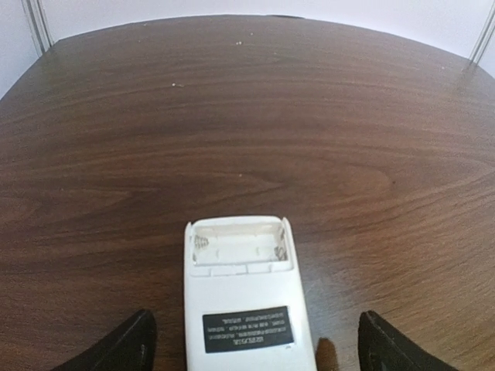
Centering the claw on the black label means moving it 0.1in to the right and 0.2in down.
From the end effector fingertips to the smooth white rectangular remote control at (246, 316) it is 0.4in.
From where the picture was taken, the black label is about 3.9in away.
